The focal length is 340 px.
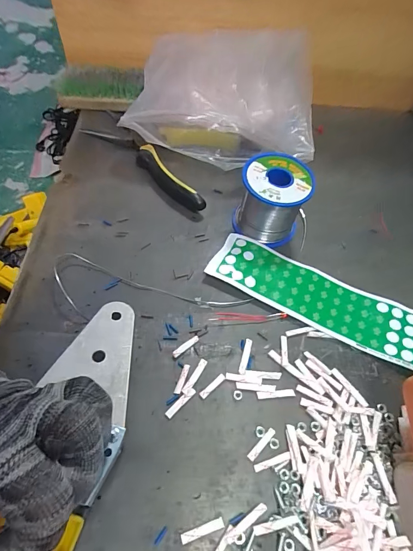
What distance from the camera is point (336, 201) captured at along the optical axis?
0.39 metres

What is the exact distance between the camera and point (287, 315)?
0.976 feet

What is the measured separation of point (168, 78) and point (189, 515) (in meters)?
0.39

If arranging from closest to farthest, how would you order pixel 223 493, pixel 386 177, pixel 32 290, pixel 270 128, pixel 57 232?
pixel 223 493 < pixel 32 290 < pixel 57 232 < pixel 270 128 < pixel 386 177

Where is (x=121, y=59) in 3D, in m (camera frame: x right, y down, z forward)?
(-0.113, -0.287, 0.448)

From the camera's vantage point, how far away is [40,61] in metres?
2.12

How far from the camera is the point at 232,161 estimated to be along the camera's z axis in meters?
0.38

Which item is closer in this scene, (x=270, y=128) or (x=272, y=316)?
(x=272, y=316)

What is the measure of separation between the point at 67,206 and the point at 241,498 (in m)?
0.30

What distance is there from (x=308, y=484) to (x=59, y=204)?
0.32m

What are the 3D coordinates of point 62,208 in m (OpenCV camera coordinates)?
(-0.145, -0.068, 0.339)

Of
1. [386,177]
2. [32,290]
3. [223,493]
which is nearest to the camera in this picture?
[223,493]

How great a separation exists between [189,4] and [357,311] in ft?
1.28

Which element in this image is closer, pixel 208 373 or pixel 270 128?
pixel 208 373

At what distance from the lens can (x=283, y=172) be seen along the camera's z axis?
309mm

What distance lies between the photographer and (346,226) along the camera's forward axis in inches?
14.44

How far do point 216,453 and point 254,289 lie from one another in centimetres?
13.6

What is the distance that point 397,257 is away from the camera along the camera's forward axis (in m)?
0.35

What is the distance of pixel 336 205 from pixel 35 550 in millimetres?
381

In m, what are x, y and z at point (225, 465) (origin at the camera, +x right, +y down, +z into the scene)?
(0.013, 0.131, 0.233)

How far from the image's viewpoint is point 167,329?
0.932 ft

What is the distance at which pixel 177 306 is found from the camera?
0.30m

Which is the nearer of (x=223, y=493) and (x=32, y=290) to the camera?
(x=223, y=493)
